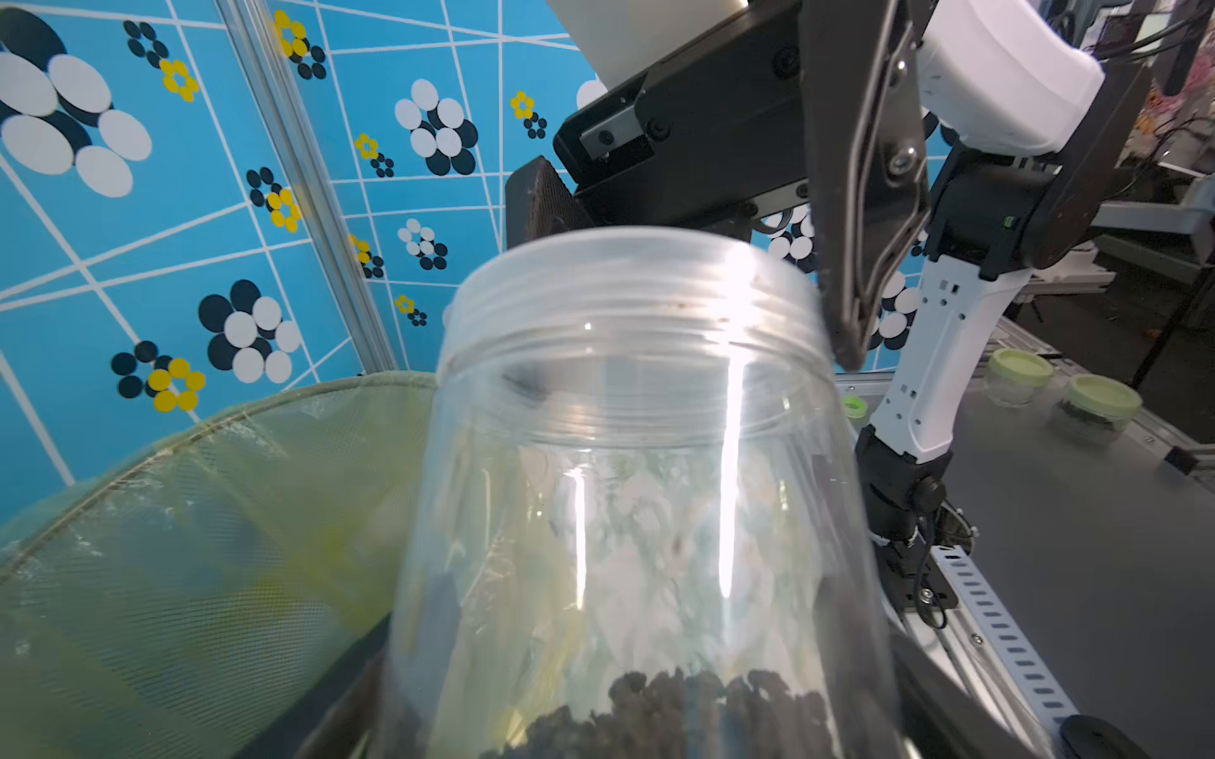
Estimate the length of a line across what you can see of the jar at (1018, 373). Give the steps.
Physical size ≈ 8.7 cm
Endpoints: (1010, 406), (1024, 351)
Apparent size = √((1024 − 1010)² + (406 − 351)²) = 57 px
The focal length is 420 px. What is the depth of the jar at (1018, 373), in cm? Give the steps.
Distance from the camera = focal length × physical size ÷ apparent size = 420 × 8.7 ÷ 57 = 64.1 cm
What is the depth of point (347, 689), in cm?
6.3
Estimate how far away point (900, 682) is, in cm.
6.7
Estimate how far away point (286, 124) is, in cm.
56.7
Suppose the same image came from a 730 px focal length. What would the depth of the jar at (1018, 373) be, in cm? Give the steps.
Distance from the camera = focal length × physical size ÷ apparent size = 730 × 8.7 ÷ 57 = 111.4 cm
